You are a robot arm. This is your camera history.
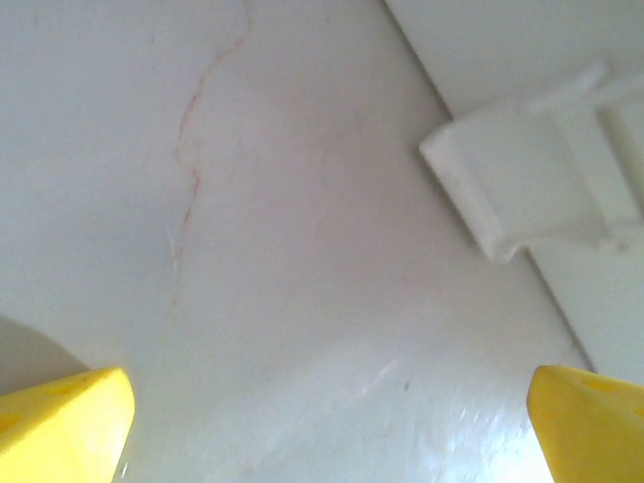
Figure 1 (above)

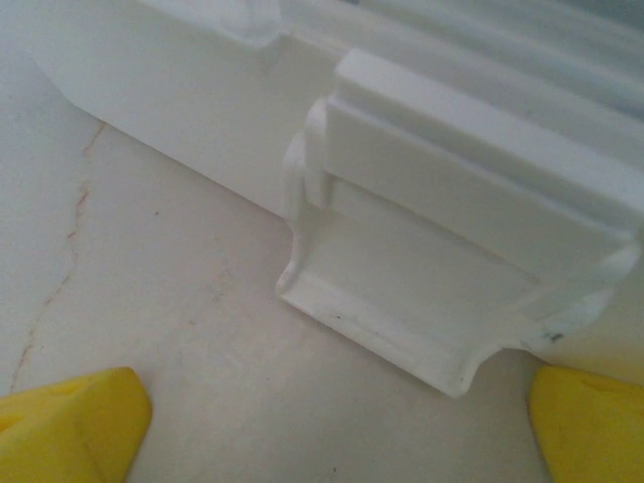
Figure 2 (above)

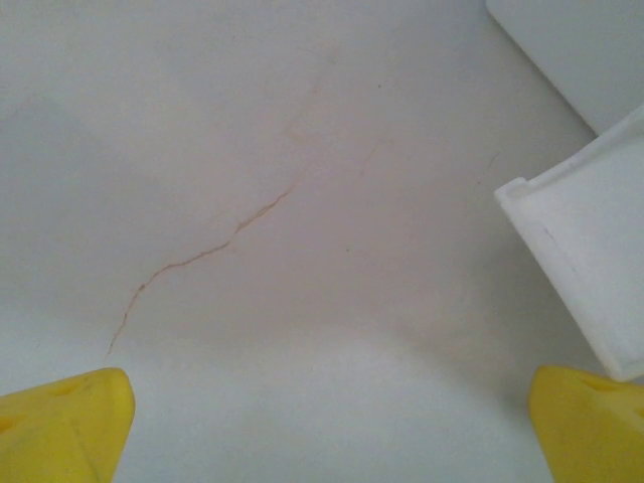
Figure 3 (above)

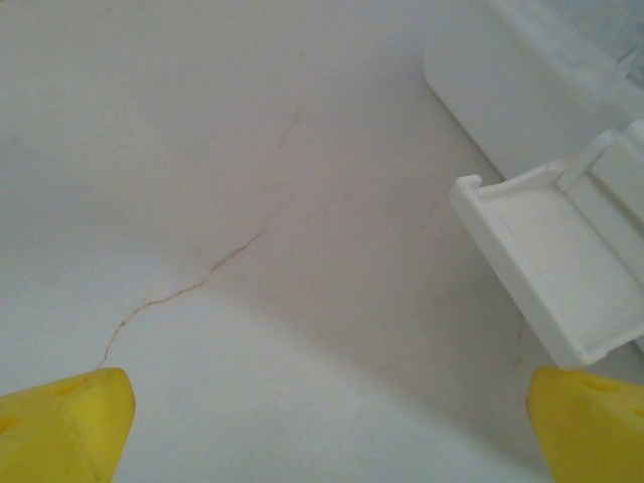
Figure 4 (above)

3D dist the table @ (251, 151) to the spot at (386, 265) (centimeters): 8.8
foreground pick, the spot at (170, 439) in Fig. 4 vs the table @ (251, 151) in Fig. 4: spot at (170, 439) in Fig. 4
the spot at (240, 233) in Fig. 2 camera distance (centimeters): 10.9
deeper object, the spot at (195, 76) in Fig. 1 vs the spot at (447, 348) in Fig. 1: spot at (447, 348) in Fig. 1
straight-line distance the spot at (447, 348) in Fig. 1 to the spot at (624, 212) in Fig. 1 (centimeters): 6.6
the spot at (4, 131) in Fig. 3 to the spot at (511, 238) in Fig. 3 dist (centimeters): 25.1
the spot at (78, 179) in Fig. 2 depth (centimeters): 11.6
